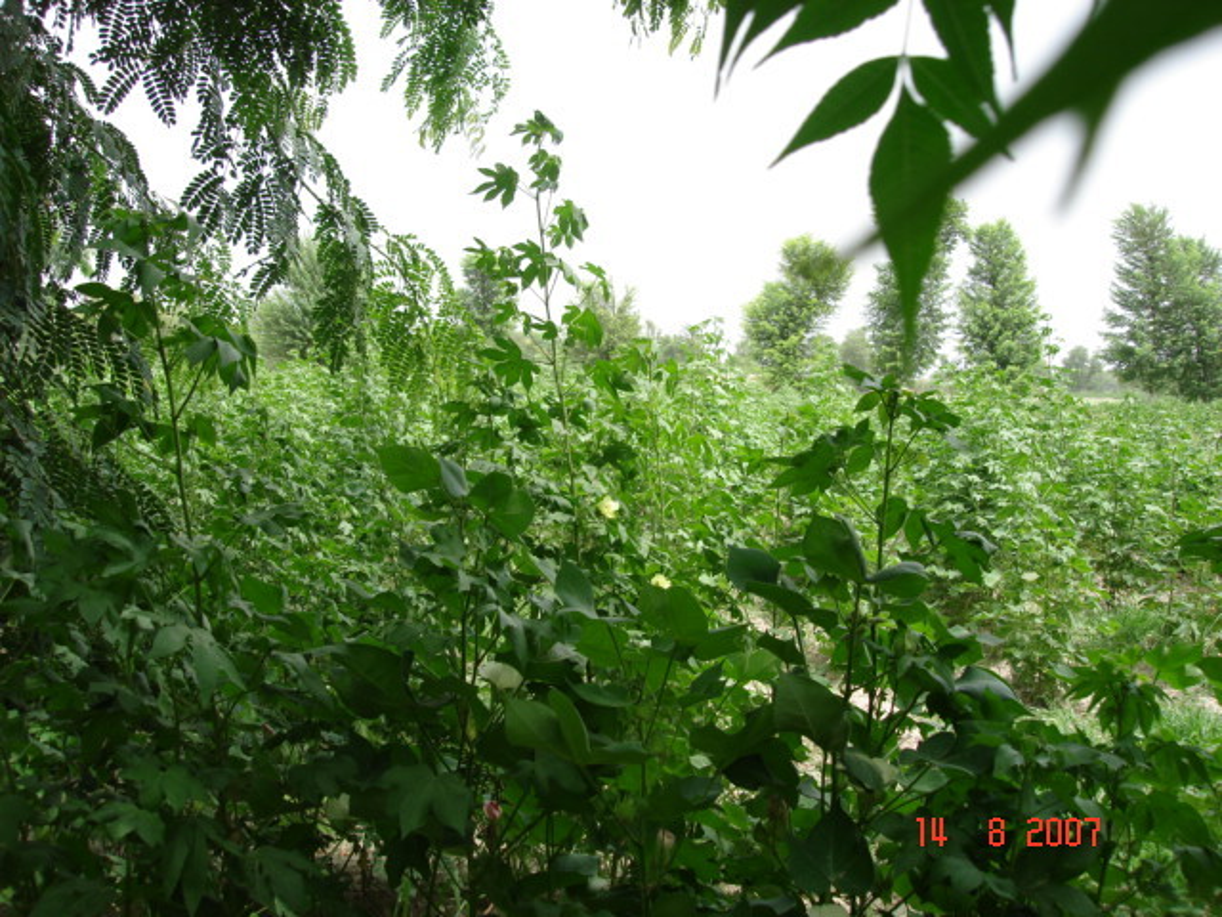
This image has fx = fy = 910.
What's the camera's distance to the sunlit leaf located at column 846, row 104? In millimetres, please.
320 millimetres
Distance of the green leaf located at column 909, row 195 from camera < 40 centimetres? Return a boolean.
true
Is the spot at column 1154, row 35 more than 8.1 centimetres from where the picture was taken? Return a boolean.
true
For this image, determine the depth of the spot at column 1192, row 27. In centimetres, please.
17.4 centimetres
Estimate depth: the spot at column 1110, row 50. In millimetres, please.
180 millimetres
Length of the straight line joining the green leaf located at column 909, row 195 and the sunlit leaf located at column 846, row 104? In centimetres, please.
9.6 centimetres
